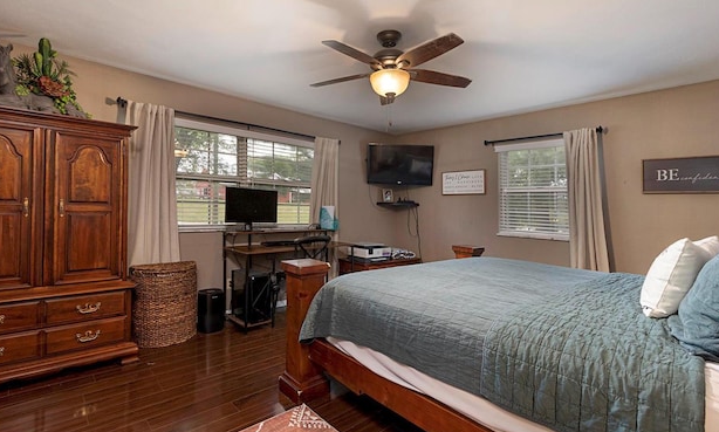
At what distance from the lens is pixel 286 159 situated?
14.0 ft

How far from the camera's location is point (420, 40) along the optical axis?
8.14 ft

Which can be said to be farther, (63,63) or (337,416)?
(63,63)

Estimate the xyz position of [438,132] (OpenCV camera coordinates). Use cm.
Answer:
(116, -122, 505)

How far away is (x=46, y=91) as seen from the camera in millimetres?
2479

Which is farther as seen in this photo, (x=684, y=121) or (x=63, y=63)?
(x=684, y=121)

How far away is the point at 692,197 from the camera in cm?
320

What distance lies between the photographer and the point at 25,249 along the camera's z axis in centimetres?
232

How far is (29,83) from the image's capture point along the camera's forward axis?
2481mm

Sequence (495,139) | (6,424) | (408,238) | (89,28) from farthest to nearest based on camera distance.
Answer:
(408,238)
(495,139)
(89,28)
(6,424)

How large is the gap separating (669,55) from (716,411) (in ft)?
9.45

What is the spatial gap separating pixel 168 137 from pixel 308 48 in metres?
1.67

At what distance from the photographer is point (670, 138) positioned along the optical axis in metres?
3.29

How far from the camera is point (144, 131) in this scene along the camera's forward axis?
3165 mm

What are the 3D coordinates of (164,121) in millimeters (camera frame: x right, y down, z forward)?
(-1851, -900, 3266)

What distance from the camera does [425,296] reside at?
1722 mm

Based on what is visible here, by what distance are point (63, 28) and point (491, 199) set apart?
4.46 metres

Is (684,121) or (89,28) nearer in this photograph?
(89,28)

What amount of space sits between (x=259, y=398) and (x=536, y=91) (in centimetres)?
367

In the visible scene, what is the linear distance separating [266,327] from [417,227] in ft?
9.10

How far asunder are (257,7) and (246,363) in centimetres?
247

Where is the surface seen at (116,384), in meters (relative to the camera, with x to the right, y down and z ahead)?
(-1.61, 1.12, 2.29)

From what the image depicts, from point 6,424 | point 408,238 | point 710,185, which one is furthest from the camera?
point 408,238
